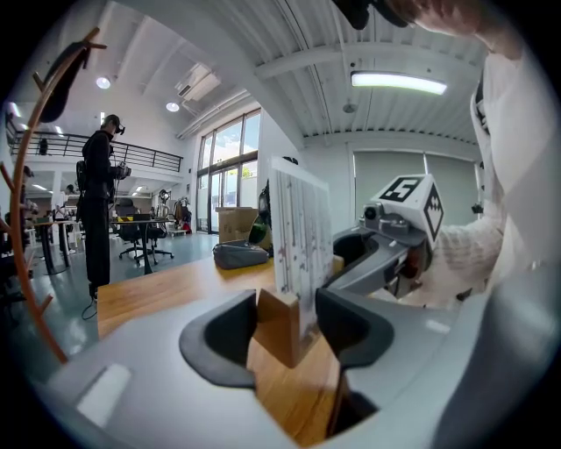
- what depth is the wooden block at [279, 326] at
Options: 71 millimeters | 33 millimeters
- 71 millimeters
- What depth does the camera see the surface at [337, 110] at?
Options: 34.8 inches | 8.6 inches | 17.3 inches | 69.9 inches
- 69.9 inches
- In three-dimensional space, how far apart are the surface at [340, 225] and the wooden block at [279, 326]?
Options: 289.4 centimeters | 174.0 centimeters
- 289.4 centimeters
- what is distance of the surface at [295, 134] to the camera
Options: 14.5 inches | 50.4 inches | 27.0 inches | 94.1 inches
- 94.1 inches
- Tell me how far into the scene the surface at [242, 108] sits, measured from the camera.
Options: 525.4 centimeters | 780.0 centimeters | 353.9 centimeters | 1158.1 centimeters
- 353.9 centimeters
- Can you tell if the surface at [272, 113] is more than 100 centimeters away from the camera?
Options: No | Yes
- Yes
